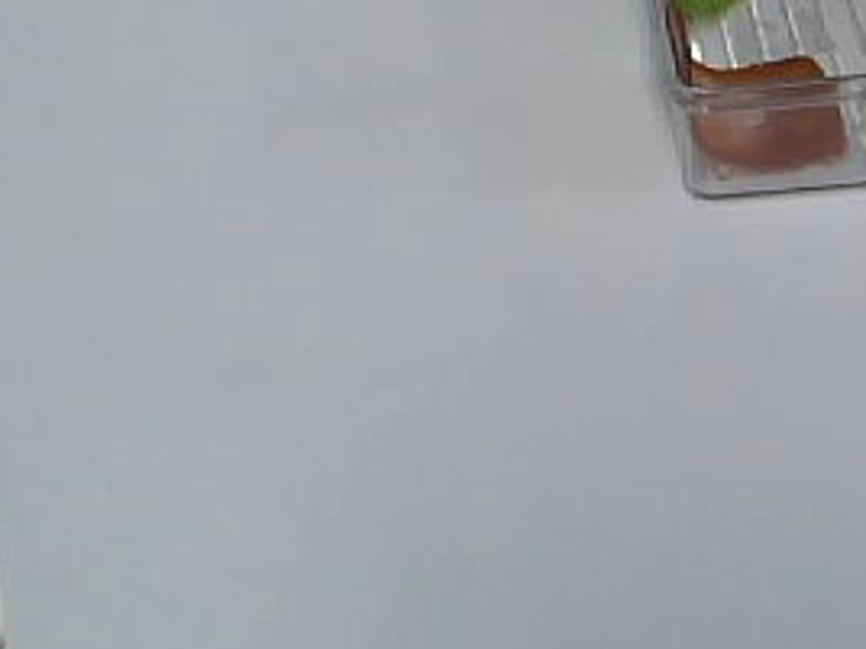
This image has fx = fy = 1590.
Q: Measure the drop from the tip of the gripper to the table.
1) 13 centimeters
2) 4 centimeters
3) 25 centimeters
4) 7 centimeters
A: 3
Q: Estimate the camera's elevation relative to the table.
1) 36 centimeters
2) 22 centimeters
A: 1
